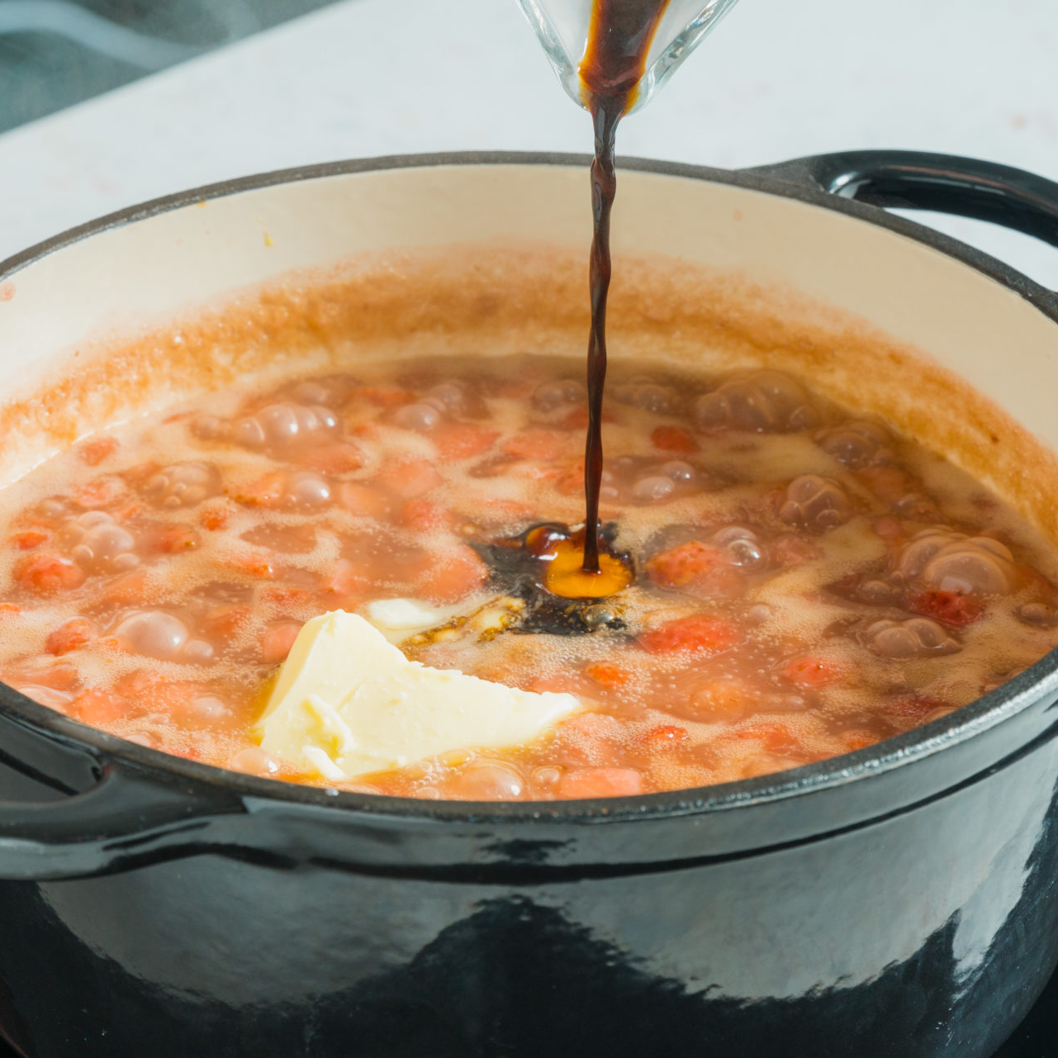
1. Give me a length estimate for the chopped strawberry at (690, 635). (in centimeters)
approx. 2.1 cm
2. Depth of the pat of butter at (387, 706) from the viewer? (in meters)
approx. 0.475 m
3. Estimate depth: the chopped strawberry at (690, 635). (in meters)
approx. 0.515 m
